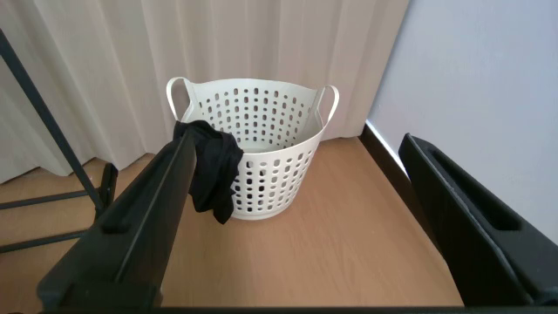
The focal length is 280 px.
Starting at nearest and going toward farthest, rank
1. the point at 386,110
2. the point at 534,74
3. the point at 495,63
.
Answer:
1. the point at 534,74
2. the point at 495,63
3. the point at 386,110

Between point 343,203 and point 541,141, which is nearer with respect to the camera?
point 541,141

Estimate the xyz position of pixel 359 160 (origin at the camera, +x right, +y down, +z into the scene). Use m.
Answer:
(0.349, 0.018, 1.207)

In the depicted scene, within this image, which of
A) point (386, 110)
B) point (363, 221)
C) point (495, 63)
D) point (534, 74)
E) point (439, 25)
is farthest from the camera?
point (386, 110)

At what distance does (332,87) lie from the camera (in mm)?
786

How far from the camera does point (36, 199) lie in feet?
3.043

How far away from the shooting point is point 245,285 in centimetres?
79.4

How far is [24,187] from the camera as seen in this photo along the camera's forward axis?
968 millimetres

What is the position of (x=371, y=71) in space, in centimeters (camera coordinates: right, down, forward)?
(34.9, -31.5, 104.9)

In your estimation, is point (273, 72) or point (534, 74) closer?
point (534, 74)

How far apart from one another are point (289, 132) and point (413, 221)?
54.8cm

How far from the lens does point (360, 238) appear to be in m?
0.940

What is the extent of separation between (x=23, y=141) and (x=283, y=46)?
88.2 centimetres

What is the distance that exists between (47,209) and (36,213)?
0.031 m

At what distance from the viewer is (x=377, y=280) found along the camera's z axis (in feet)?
2.756

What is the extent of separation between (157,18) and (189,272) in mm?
702

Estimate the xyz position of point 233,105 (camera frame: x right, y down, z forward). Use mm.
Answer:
(-156, -182, 1011)

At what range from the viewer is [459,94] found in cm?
80.1

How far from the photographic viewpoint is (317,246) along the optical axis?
0.902 m

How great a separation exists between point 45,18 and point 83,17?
8.7 cm

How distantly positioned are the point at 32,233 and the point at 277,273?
75.6cm

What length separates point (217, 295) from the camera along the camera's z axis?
77.1 cm

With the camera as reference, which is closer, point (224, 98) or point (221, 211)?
point (221, 211)
